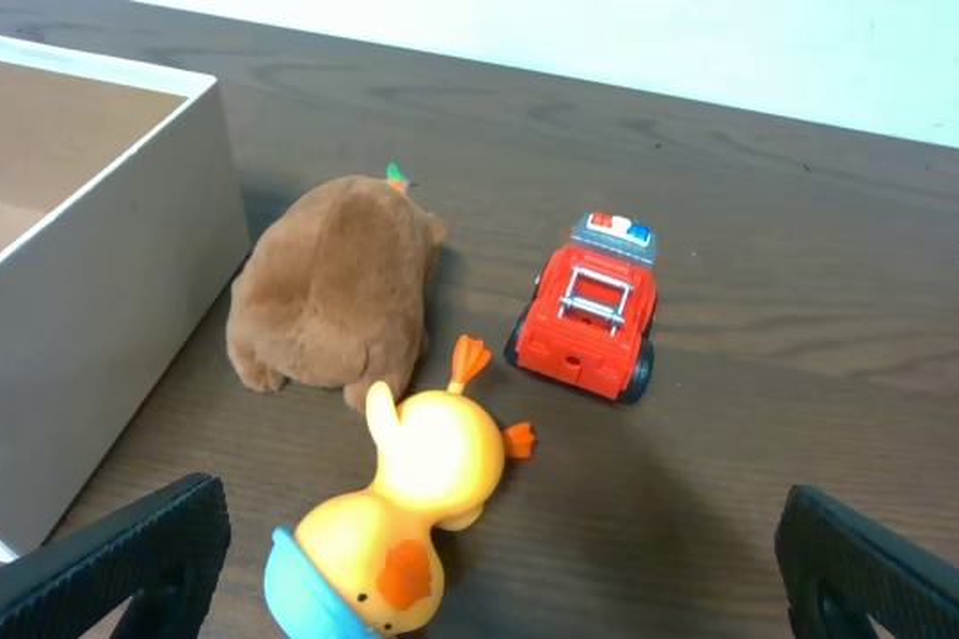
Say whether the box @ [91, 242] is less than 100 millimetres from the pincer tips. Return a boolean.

false

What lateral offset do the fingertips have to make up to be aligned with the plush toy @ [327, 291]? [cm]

6.7 to the left

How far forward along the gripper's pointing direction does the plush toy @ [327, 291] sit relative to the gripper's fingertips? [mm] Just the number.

142

